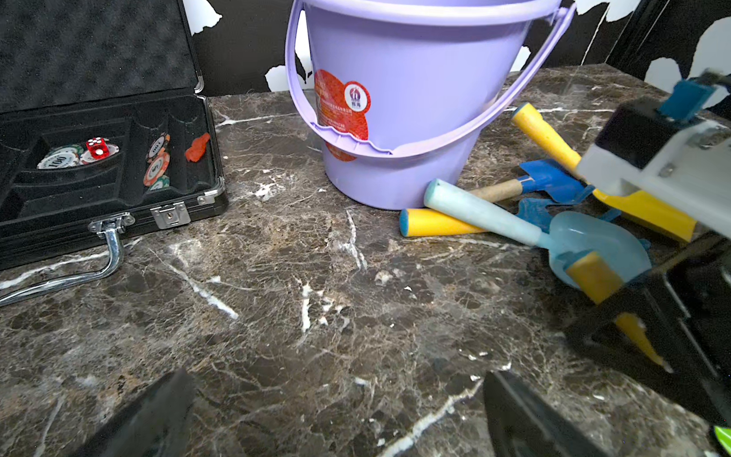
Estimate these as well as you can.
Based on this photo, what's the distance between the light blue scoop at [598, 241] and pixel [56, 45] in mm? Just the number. 604
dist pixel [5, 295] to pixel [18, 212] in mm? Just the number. 99
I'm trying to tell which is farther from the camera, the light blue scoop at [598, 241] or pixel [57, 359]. light blue scoop at [598, 241]
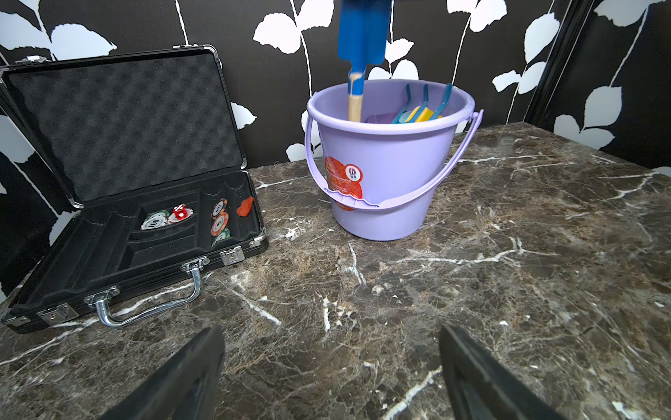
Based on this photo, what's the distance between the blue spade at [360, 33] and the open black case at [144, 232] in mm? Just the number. 408
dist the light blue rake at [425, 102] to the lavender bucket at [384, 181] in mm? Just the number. 169
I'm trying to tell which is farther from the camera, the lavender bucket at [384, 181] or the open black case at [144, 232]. open black case
